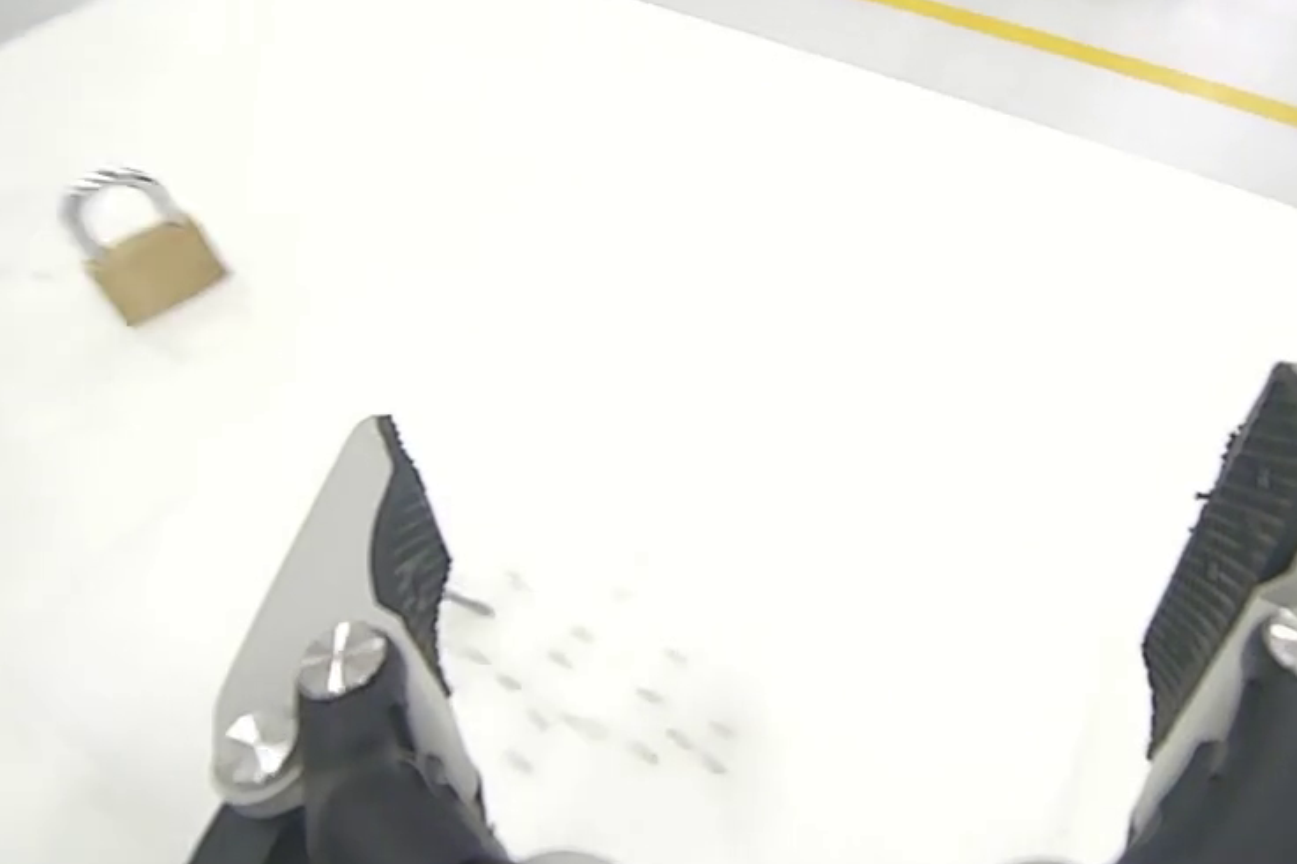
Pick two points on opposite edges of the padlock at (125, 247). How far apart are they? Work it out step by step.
Physical span: about 4.4 cm
Endpoints: (86, 275), (180, 210)
Apparent span = sqrt((180 - 86)^2 + (275 - 210)^2) = 114 px
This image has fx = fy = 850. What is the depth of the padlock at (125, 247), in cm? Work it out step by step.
Depth = focal length * physical span / apparent span = 850 * 4.4 / 114 = 32.8 cm
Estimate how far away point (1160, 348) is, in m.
0.34
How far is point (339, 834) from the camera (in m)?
0.07
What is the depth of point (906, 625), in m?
0.26
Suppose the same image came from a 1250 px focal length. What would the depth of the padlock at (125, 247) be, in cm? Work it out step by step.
Depth = focal length * physical span / apparent span = 1250 * 4.4 / 114 = 48.2 cm
